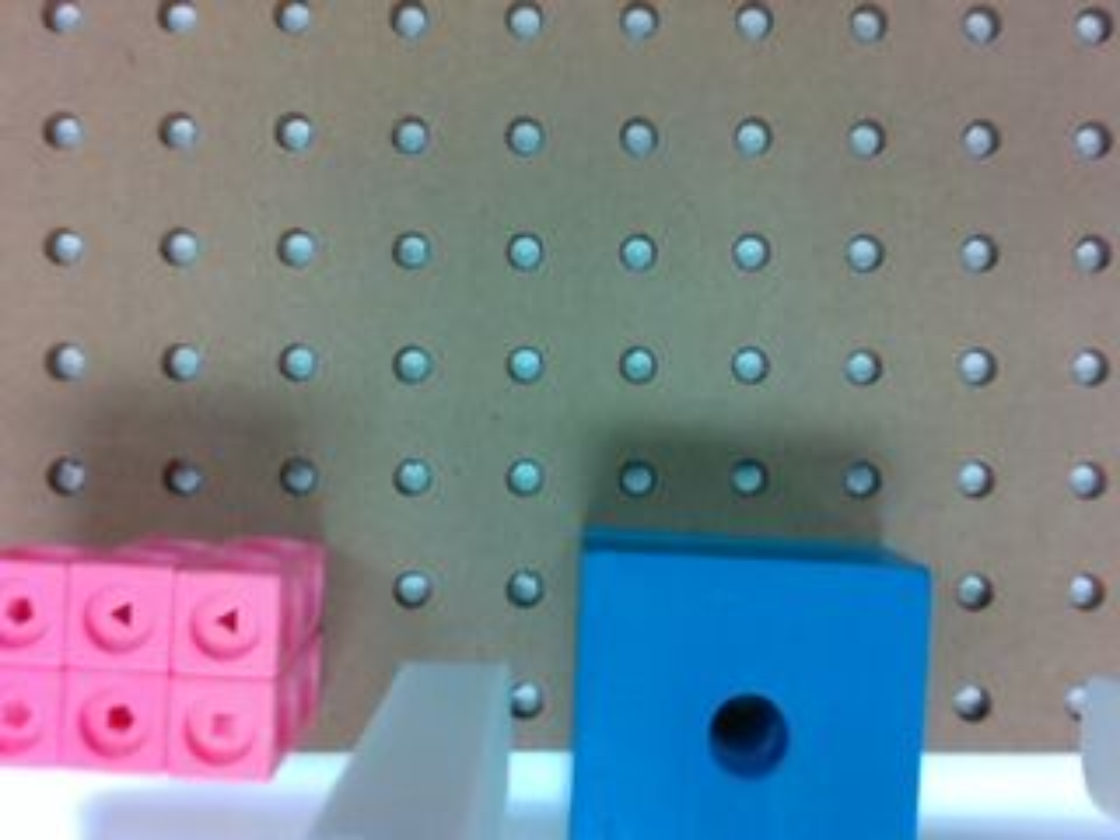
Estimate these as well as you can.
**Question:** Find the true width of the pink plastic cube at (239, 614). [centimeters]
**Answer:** 2.5 cm

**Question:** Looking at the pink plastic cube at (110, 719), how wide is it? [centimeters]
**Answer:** 1.9 cm

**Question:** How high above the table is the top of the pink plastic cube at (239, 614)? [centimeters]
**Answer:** 3.8 cm

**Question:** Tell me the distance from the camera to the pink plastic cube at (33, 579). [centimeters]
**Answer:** 19.6 cm

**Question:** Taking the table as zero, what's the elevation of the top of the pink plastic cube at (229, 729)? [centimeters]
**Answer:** 3.8 cm

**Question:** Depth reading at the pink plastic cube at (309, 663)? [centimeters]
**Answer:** 22.7 cm

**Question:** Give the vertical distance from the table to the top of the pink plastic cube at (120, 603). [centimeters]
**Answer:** 3.8 cm

